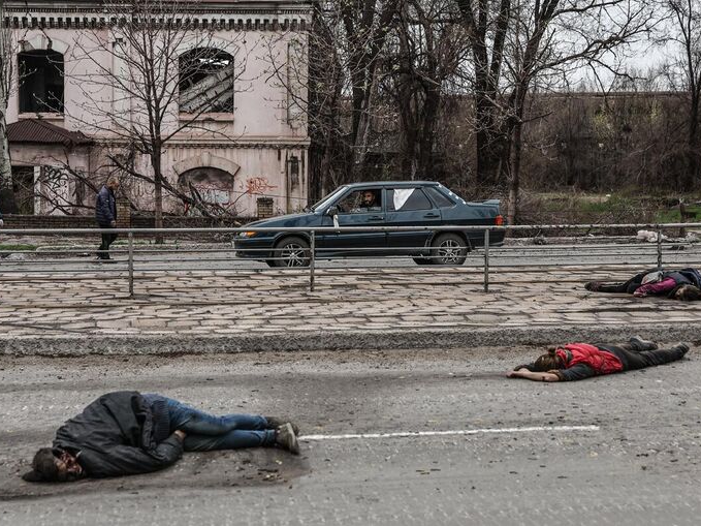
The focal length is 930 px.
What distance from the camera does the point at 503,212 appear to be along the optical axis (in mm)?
28662

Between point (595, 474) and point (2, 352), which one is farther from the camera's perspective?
point (2, 352)

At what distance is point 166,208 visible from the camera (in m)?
29.4

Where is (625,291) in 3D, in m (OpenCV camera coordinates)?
(3.88, 0.41, 13.14)

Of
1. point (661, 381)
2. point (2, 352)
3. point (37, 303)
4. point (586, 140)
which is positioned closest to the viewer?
point (661, 381)

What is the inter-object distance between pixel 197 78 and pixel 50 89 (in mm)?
5278

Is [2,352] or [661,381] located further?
[2,352]

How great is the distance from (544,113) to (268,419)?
83.0 ft

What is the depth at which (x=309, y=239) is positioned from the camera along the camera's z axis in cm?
1439

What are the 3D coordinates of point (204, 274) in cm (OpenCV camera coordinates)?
(-224, 17, 1427)

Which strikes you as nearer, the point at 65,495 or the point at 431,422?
the point at 65,495

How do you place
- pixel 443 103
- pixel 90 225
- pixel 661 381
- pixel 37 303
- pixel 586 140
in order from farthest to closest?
pixel 586 140 > pixel 443 103 > pixel 90 225 > pixel 37 303 > pixel 661 381

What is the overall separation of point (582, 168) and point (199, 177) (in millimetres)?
32147

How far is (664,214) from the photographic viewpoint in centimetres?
3561

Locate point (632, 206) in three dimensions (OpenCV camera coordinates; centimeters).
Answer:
(1001, -202, 3301)

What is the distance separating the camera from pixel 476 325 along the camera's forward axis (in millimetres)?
10767

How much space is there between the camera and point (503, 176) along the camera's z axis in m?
31.4

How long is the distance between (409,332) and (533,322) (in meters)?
1.61

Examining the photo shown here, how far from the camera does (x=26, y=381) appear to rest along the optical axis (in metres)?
8.54

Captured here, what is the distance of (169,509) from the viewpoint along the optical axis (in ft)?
17.0

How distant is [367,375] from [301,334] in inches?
61.9

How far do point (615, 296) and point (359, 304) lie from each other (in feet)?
11.9

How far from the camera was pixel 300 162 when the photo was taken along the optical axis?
32.0 m
